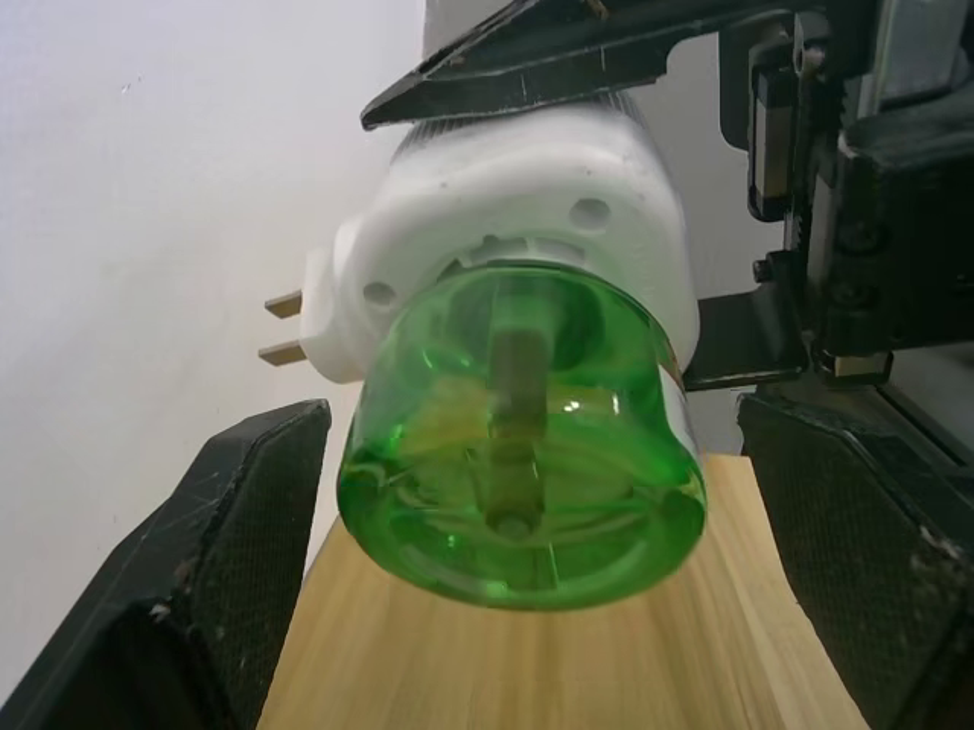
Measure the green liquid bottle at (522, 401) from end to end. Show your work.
Actual size: about 4.9 cm
Edges: (522, 265), (522, 609)
Size in pixels = 609 - 265 = 344 px
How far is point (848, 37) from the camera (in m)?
0.081
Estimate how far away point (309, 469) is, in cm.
9.2
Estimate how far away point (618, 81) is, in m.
0.092
